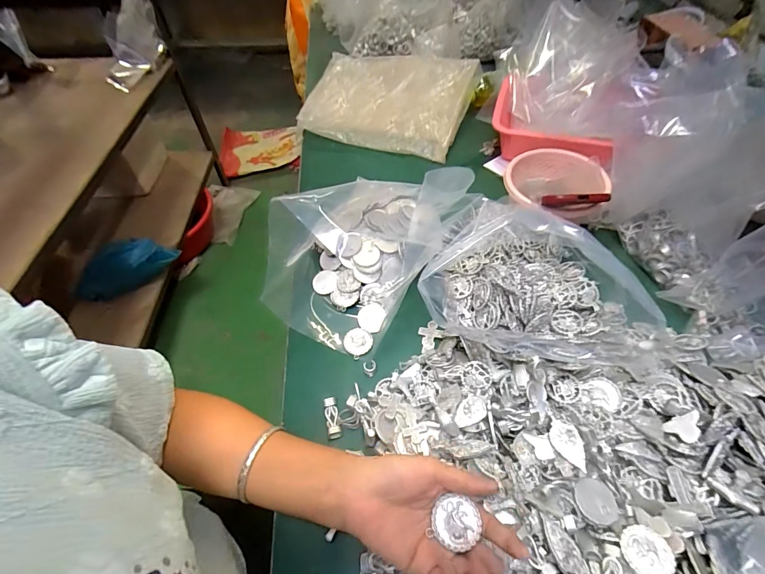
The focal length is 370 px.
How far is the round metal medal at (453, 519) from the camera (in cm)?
28.2
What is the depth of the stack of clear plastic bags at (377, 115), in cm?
76.4
